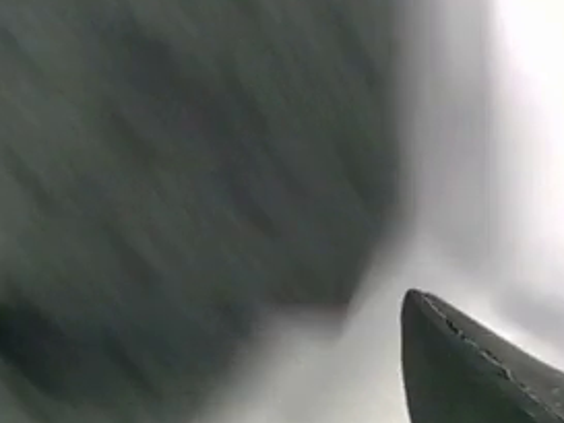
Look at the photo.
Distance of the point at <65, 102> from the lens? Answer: 14.0 centimeters
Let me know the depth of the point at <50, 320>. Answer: 15.3 centimeters
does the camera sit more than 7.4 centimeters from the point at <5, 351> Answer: yes
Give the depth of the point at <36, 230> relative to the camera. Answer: 14.5 centimeters
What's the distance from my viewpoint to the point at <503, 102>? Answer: 16.2 centimeters
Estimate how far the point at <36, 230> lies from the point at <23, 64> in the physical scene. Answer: 3.0 centimeters
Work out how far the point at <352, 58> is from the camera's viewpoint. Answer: 15.1 centimeters
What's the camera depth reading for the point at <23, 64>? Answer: 13.6 centimeters
